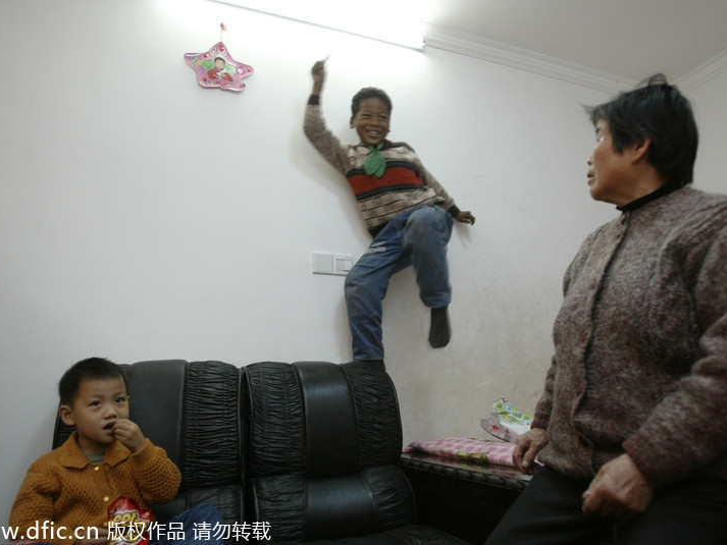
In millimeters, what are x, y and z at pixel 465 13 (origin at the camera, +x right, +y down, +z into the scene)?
(508, -1290, 2549)

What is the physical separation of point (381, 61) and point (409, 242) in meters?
1.02

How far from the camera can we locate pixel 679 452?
74cm

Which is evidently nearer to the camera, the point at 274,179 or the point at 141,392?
the point at 141,392

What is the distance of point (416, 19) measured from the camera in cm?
257

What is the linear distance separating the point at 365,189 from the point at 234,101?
0.66 m

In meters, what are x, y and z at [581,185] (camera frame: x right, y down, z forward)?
(1.24, -0.49, 2.91)

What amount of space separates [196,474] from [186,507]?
3.5 inches

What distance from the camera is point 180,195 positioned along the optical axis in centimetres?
199

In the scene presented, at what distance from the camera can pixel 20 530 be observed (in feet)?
3.75

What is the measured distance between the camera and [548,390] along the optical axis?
3.82ft

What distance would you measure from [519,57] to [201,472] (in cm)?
262

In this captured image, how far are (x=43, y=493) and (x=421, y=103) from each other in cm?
217

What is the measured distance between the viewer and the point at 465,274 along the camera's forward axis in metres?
2.43

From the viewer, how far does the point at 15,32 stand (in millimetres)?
1907

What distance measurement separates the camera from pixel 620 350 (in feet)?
2.97

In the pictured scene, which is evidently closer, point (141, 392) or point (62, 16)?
point (141, 392)

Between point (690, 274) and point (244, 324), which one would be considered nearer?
point (690, 274)

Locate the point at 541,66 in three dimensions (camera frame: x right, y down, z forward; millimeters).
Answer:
(1022, -1180, 2933)

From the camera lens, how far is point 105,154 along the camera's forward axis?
75.7 inches

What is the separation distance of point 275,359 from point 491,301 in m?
1.10

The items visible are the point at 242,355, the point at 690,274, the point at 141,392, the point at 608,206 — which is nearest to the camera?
the point at 690,274

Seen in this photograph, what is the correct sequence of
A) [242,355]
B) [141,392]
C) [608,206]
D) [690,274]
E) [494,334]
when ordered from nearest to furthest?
1. [690,274]
2. [141,392]
3. [242,355]
4. [494,334]
5. [608,206]
